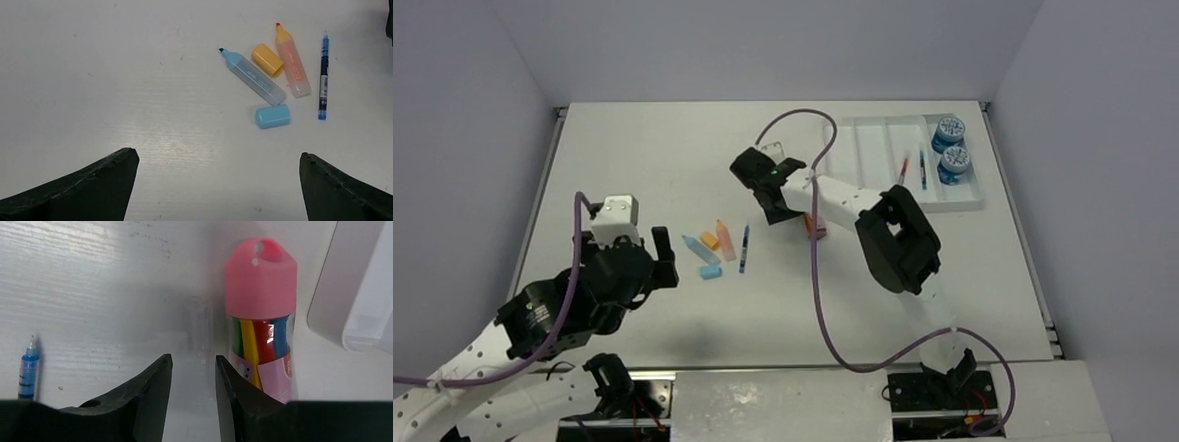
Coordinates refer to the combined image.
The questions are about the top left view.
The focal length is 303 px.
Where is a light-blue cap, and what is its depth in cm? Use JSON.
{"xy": [274, 116], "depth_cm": 36.5}
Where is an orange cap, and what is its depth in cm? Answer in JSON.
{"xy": [267, 61], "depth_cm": 37.8}
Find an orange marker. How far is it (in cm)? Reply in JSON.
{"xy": [292, 70], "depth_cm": 38.3}
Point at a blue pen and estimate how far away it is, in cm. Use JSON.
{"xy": [322, 75], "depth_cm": 39.0}
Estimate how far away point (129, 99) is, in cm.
37.5
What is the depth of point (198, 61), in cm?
38.9
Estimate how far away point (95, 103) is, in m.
0.371
